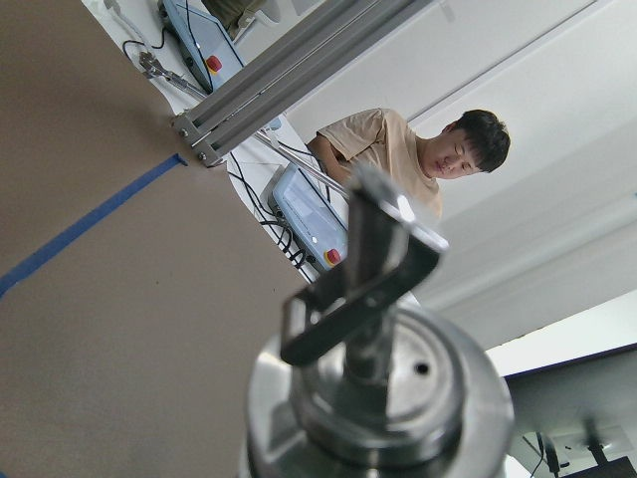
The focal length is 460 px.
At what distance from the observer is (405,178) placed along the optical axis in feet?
5.25

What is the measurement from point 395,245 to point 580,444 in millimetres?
975

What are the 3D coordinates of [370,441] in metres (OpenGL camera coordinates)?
(0.018, -0.072, -0.162)

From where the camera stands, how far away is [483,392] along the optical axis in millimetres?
186

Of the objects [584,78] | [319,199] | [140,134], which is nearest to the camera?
[140,134]

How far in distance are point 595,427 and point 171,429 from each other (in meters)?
0.84

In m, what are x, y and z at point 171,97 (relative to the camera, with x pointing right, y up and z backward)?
(-0.248, 0.236, -0.772)

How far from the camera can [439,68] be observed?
2.27 m

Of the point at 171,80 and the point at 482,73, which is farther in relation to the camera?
the point at 482,73

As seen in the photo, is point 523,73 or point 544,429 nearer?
point 544,429

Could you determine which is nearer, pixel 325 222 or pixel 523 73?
pixel 325 222

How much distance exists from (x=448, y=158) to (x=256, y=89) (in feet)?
3.88

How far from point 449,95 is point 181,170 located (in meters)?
2.09

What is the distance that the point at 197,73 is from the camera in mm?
867

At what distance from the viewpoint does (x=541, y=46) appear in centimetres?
214.9

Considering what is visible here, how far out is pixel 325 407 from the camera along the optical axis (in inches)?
6.75

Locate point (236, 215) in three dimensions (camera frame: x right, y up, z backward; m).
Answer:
(-0.101, 0.027, -0.559)

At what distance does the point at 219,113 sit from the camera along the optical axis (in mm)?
509

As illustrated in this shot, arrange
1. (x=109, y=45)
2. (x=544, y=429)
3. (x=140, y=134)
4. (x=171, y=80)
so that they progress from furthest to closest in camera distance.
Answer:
1. (x=544, y=429)
2. (x=171, y=80)
3. (x=109, y=45)
4. (x=140, y=134)

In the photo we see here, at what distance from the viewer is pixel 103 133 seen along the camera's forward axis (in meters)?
0.43

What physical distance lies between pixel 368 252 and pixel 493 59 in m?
2.38

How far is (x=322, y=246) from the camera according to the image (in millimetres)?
928

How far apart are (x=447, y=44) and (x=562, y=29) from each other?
0.51 m
